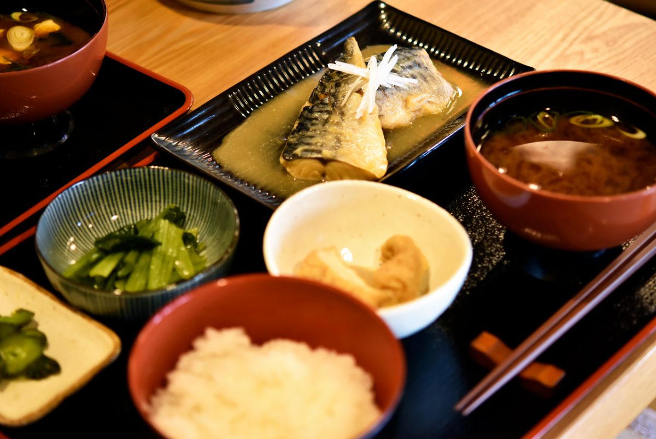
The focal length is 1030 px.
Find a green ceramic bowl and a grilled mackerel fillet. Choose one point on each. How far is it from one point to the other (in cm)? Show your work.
Green ceramic bowl: pixel (124, 210), depth ≈ 55.8 cm
Grilled mackerel fillet: pixel (337, 132), depth ≈ 62.6 cm
Difference in the image plane ≈ 12.5 cm
Depth difference = 62.6 - 55.8 = 6.8 cm
Total distance = √(difference in the image plane² + depth difference²) = √(12.5² + 6.8²) = 14.2 cm
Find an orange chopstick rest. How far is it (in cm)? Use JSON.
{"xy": [528, 376], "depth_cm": 47.9}
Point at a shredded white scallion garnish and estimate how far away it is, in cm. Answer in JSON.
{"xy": [372, 78], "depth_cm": 65.2}
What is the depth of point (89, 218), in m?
0.55
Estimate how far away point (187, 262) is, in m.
0.52
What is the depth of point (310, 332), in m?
0.47
